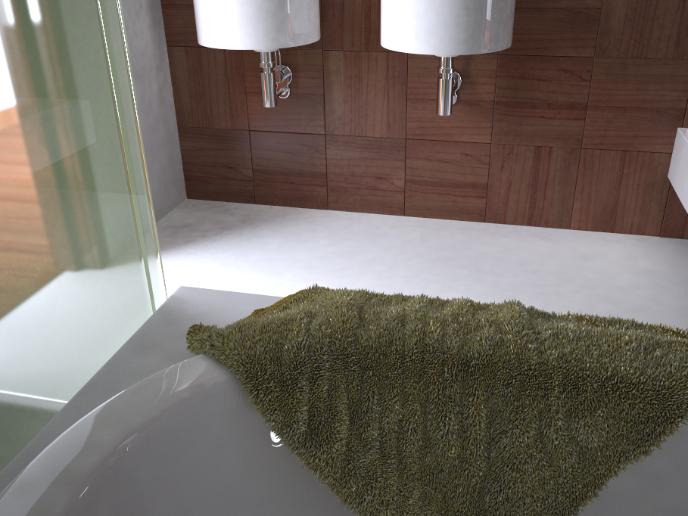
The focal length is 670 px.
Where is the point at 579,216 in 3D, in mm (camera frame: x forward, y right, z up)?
(2497, 879, 154)

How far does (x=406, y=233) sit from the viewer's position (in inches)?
99.6

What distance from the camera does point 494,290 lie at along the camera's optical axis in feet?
6.98

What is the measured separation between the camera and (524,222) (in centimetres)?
256

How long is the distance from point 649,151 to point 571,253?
0.44 meters

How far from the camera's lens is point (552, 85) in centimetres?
232

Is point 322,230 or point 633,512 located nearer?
point 633,512

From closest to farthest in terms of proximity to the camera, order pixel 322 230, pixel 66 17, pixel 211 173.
pixel 66 17
pixel 322 230
pixel 211 173

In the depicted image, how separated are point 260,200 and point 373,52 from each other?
0.78 meters

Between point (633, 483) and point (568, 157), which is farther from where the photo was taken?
point (568, 157)

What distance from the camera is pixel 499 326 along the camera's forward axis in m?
1.00

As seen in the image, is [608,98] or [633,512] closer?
[633,512]

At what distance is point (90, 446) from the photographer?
32.6 inches

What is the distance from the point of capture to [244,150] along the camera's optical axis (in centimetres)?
272

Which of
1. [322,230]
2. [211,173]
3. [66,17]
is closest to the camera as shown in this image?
[66,17]

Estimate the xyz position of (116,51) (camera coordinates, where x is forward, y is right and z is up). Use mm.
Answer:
(1013, -343, 311)

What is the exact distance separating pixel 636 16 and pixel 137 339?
190 centimetres

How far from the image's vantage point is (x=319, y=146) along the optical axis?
2630mm

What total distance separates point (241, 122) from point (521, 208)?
1146mm

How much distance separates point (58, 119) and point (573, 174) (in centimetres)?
196

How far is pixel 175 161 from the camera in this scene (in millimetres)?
2760

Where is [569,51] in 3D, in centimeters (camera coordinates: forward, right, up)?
(226, 76, 70)

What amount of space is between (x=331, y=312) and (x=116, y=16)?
0.55 meters
